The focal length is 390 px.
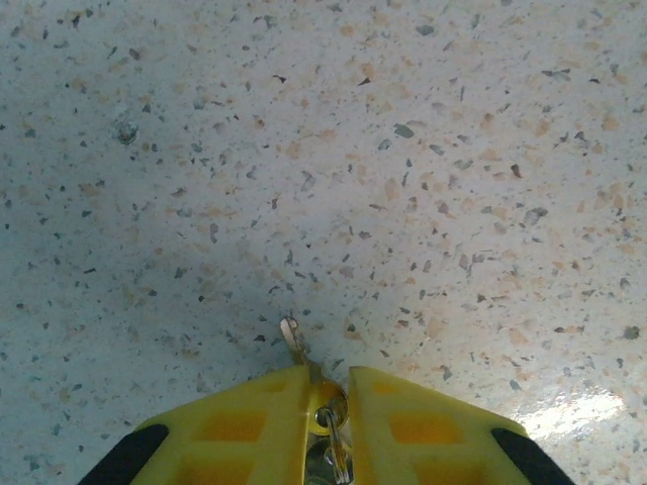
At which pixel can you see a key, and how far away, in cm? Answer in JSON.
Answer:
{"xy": [293, 340], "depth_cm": 9.9}

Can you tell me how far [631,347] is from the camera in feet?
0.311

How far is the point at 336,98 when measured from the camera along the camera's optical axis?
0.327ft

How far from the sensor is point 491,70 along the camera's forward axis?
9.8 centimetres

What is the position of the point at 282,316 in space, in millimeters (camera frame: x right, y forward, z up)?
(-10, 100, -19)

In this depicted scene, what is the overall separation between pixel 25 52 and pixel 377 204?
0.102 m

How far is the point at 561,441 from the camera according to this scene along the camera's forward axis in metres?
0.095

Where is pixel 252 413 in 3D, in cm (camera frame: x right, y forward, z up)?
(-1.3, 7.1, -3.1)

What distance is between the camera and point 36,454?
0.102m

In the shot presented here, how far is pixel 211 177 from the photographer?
0.101 metres

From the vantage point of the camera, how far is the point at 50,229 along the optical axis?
10.3 centimetres

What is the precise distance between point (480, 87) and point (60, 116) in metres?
0.110

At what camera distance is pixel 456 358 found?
9.7 cm

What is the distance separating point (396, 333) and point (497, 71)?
0.231 ft

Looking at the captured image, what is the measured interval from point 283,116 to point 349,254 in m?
0.039
